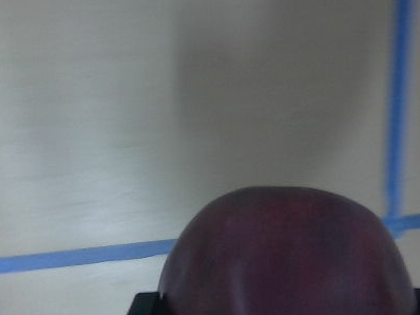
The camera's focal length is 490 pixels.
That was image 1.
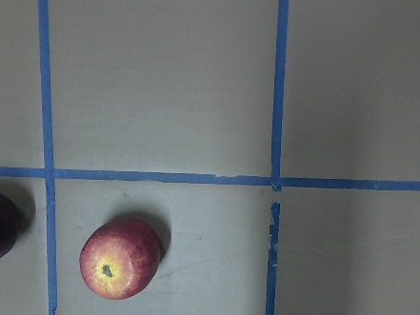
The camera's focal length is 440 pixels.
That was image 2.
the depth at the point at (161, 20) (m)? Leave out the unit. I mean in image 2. 0.453
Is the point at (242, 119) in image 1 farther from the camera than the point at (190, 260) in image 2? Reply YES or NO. NO
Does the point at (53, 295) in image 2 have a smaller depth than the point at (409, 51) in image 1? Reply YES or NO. NO
